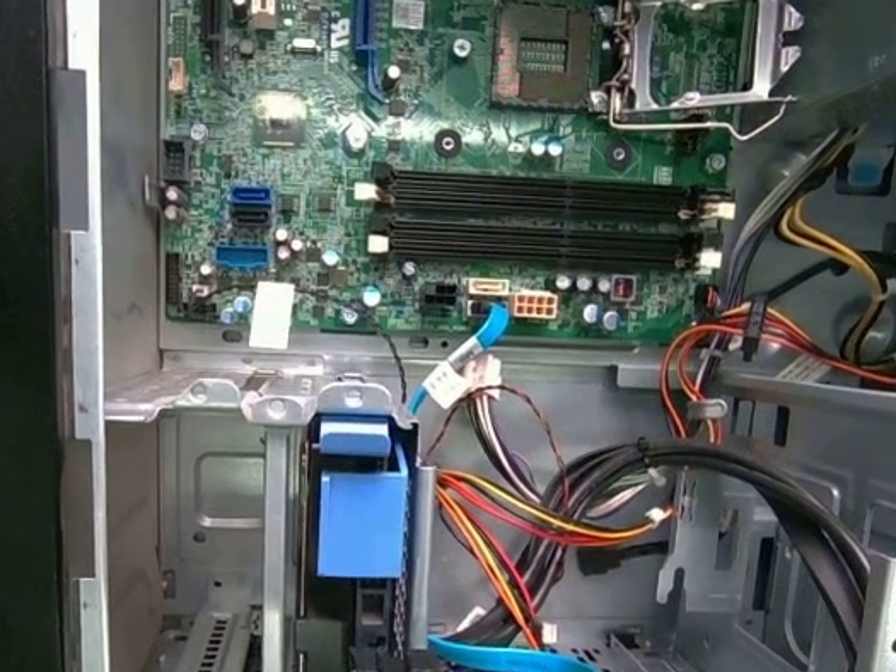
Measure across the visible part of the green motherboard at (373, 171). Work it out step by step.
Actual span ≈ 24.3 cm
Endpoints: (164, 171), (726, 171)
Span in pixels = 726 - 164 = 562 px
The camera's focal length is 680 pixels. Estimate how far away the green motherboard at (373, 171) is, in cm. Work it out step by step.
Depth = focal length * actual span / span in pixels = 680 * 24.3 / 562 = 29.4 cm
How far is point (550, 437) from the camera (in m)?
0.320
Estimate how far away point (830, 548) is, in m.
0.220
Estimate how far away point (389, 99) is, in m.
0.285
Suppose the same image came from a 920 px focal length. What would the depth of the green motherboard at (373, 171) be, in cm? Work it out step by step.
Depth = focal length * actual span / span in pixels = 920 * 24.3 / 562 = 39.8 cm
